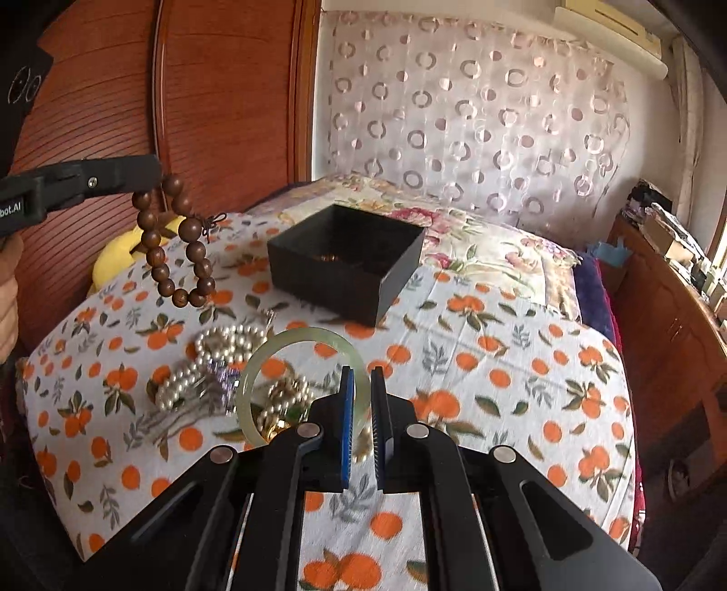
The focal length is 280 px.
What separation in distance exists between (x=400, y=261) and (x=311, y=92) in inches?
91.07

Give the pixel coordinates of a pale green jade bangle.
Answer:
(291,337)

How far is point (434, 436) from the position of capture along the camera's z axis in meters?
0.07

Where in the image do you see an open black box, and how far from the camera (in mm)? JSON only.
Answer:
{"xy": [327, 287], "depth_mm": 256}

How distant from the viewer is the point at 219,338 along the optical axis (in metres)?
0.23

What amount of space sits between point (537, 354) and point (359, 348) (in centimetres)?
18.3

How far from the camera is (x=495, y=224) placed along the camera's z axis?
1169 millimetres

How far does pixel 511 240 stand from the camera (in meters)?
1.07

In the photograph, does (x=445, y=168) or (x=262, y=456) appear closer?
(x=262, y=456)

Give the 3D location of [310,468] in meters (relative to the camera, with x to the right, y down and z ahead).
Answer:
(-0.014, 0.045, 0.068)

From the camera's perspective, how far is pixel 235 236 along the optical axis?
389 millimetres

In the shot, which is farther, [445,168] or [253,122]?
[445,168]

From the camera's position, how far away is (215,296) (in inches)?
11.14

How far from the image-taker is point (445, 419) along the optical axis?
0.633 ft

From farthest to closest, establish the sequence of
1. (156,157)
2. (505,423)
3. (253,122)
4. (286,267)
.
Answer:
(253,122), (286,267), (505,423), (156,157)

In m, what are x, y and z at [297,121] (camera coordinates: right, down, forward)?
(-0.319, -0.920, 1.142)

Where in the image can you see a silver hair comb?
(218, 382)

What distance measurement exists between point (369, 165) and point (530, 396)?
219.7cm

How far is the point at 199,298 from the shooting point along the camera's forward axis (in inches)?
6.09

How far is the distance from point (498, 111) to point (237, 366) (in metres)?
2.06
